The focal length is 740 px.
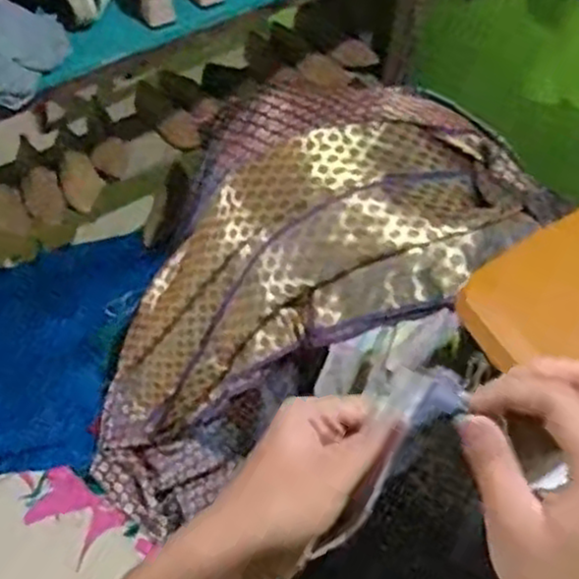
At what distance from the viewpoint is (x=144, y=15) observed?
1206mm

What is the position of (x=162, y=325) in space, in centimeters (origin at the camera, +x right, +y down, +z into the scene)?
(-21.7, 6.3, 123.9)

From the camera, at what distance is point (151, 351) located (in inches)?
50.21

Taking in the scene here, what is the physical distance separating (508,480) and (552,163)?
1303 millimetres

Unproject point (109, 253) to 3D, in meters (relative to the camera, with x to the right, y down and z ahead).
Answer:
(-0.423, -0.083, 1.708)

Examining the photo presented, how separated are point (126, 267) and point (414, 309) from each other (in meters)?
0.849

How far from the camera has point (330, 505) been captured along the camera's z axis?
1.113ft

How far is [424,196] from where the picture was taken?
3.480 ft

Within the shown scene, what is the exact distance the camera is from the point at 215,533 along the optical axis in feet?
1.095

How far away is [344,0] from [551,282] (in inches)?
49.13

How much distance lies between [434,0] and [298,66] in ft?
1.269

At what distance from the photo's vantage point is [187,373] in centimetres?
123.8

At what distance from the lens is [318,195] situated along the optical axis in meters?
1.073

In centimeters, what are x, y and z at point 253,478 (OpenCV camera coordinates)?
(-1.8, 8.7, 33.8)

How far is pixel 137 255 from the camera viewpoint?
66.45 inches

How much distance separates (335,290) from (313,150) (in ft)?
0.727

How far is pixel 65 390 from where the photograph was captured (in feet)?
4.874
